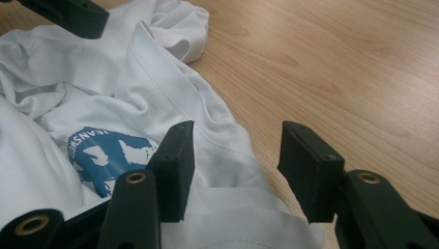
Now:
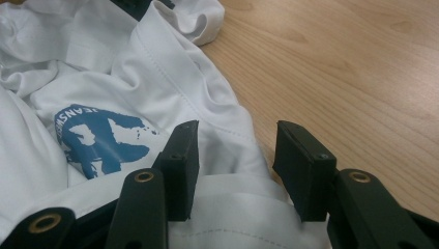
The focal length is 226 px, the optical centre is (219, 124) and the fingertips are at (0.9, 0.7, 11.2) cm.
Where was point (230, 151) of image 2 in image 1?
[230, 168]
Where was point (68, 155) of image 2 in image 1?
[80, 174]
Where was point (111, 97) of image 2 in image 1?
[120, 119]
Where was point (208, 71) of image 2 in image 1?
[206, 91]
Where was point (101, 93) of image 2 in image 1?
[111, 116]
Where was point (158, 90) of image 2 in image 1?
[163, 112]
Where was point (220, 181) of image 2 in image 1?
[222, 193]
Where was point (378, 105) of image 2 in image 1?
[363, 124]
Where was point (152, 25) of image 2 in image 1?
[149, 51]
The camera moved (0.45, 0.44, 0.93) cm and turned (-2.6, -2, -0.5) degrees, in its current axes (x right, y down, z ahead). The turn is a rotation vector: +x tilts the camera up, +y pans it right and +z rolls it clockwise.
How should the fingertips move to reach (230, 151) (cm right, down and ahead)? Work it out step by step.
Match in image 1: (230, 168)
Lens distortion: small
Corrected for the turn = (230, 168) rotated by (2.6, 2, 0.5) degrees = (237, 158)
Shift in x = 237 - 230 = 7 px, too small to triangulate
Depth by eye ≈ 9.2 cm
Right of the camera = (x - centre x) · depth / focal length = (230 - 219) · 9.2 / 226 = 0.4 cm
Down from the camera = (y - centre y) · depth / focal length = (151 - 124) · 9.2 / 226 = 1.1 cm
Offset = (right, down, depth) - fingertips = (0.4, 1.1, 9.2) - (0.9, 0.7, 11.2) = (-0.5, 0.4, -2.0) cm
If I closed now, would that point be between the fingertips? yes
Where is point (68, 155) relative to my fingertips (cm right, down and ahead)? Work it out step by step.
Match in image 1: (80, 174)
Lens distortion: small
Corrected for the turn = (80, 174) rotated by (2.6, 2, 0.5) degrees = (91, 161)
Shift in x = 91 - 68 = 23 px
Pixels from centre = 91 - 219 = -128 px
Depth = (focal length · move right - pixels from centre · move ahead) / shift = (226 · 0.45 - (-128) · 0.93) / 23 = (101.7 - (-119.04)) / 23 = 220.74 / 23 = 9.6 cm
Right of the camera = (x - centre x) · depth / focal length = (68 - 219) · 9.6 / 226 = -6.4 cm
Down from the camera = (y - centre y) · depth / focal length = (155 - 124) · 9.6 / 226 = 1.3 cm
Offset = (right, down, depth) - fingertips = (-6.4, 1.3, 9.6) - (0.9, 0.7, 11.2) = (-7.3, 0.6, -1.6) cm
If I closed now, would that point be between the fingertips? no
